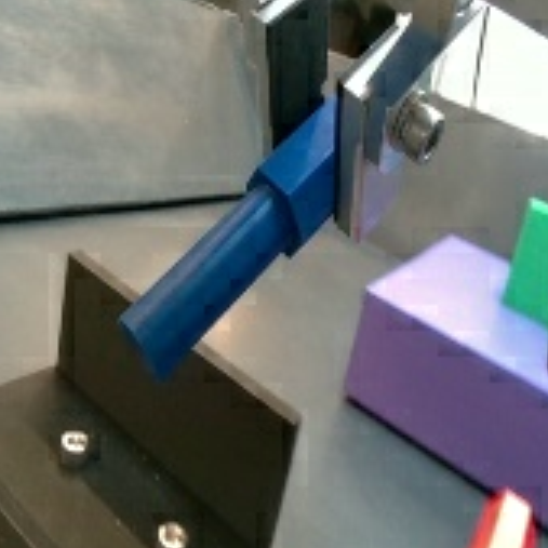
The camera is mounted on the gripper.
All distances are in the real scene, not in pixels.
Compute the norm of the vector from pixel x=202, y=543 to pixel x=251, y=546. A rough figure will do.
approx. 2 centimeters
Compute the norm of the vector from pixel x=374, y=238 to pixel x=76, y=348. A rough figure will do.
approx. 42 centimeters
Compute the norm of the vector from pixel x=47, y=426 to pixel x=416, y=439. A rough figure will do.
approx. 19 centimeters
